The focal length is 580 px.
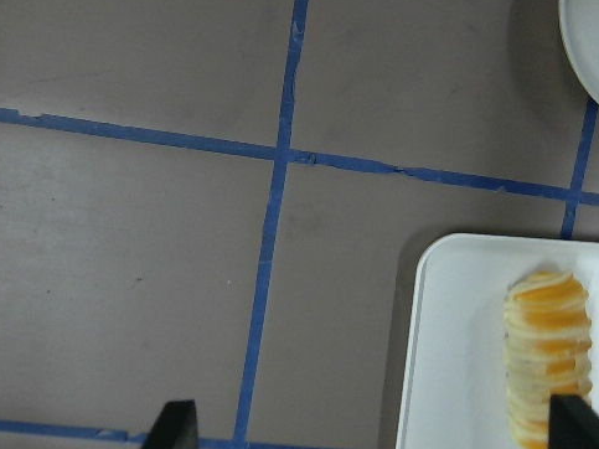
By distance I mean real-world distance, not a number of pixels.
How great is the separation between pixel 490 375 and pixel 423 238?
0.431ft

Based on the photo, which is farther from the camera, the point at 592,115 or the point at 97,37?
the point at 592,115

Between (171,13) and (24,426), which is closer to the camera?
(171,13)

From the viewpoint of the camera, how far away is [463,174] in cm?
44.4

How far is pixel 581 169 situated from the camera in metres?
0.449

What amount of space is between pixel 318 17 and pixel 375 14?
4.2cm

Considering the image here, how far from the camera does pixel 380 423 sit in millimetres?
482

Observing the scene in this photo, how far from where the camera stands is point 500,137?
1.442 ft

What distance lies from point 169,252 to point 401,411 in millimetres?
227

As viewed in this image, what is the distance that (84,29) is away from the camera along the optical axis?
0.407 meters

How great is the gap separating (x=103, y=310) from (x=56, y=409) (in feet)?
0.293

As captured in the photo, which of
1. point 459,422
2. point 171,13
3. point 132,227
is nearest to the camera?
point 171,13

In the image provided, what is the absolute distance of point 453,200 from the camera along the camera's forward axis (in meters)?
0.448

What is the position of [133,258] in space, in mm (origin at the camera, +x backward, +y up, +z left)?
(-443, -26, 125)

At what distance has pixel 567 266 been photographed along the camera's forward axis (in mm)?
462

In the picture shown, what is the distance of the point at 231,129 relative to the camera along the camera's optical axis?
16.83 inches

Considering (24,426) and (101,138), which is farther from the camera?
(24,426)

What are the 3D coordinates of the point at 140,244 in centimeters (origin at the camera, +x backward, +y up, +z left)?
(-44.1, -1.5, 11.9)

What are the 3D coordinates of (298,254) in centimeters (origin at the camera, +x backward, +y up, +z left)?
(-45.0, -2.4, 0.1)

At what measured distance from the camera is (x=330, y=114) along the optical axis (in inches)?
16.89

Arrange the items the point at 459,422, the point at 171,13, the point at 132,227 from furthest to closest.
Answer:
the point at 459,422 > the point at 132,227 > the point at 171,13

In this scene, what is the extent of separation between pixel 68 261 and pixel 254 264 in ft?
0.454

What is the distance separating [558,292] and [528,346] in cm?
4.7
